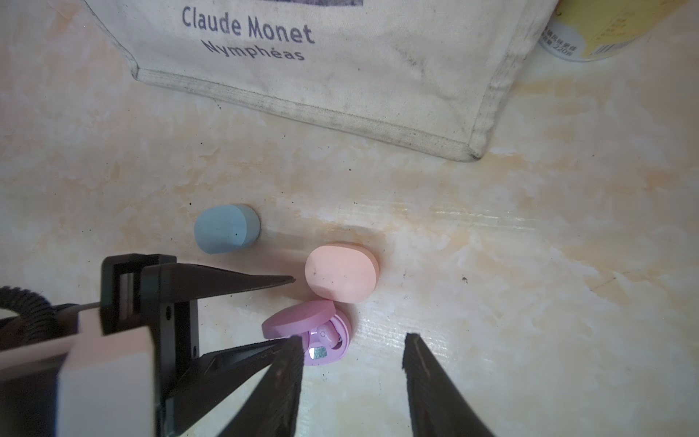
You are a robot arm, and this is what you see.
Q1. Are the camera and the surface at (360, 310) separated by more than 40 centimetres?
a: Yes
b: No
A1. b: No

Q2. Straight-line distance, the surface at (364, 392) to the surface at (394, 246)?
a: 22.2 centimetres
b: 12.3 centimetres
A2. b: 12.3 centimetres

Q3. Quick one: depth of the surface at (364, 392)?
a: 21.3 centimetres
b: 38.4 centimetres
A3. a: 21.3 centimetres

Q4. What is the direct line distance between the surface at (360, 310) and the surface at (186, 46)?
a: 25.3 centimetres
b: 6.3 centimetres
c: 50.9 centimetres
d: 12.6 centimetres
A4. a: 25.3 centimetres

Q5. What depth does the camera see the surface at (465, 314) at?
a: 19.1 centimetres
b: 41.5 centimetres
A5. a: 19.1 centimetres

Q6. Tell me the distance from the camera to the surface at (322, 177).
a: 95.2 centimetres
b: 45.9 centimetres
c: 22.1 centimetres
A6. c: 22.1 centimetres

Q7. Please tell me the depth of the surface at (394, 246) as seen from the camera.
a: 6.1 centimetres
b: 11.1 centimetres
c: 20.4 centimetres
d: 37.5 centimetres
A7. c: 20.4 centimetres

